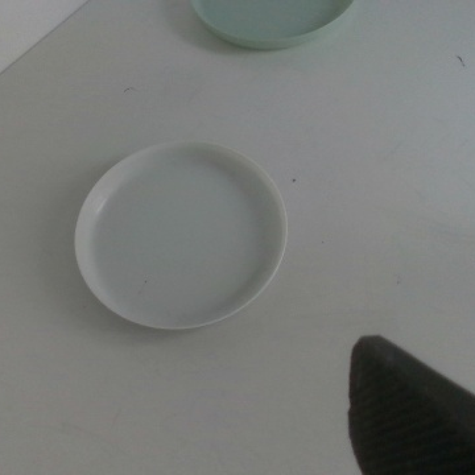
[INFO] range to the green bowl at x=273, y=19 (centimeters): 67.8
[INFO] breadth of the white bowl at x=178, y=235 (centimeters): 19.0
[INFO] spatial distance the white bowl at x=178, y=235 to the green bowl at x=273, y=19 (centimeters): 30.0
